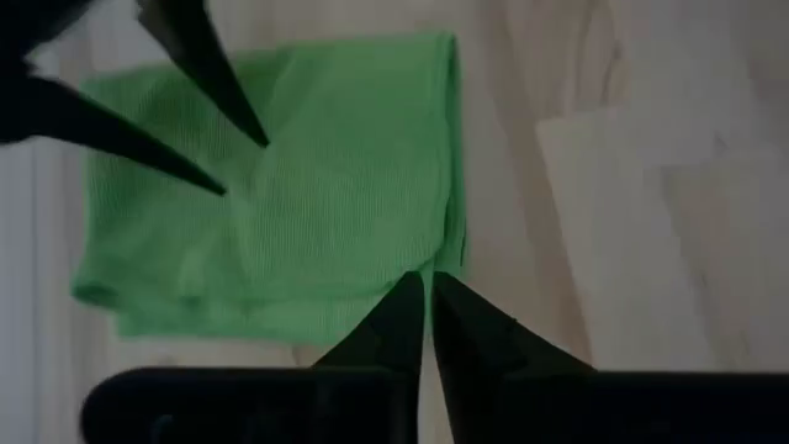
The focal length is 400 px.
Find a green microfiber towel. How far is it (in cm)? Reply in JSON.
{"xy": [269, 263], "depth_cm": 20.1}
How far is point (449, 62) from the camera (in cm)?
20.0
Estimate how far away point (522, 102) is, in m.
0.194
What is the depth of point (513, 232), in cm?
18.7
